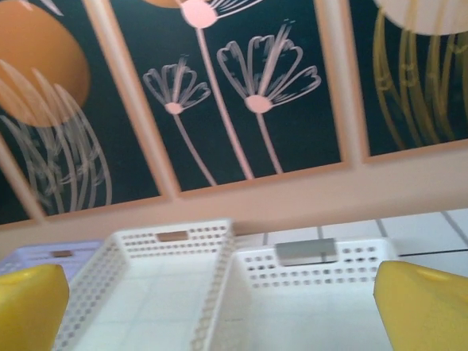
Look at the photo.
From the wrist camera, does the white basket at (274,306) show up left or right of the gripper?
right
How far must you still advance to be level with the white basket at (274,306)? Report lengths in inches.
9.2
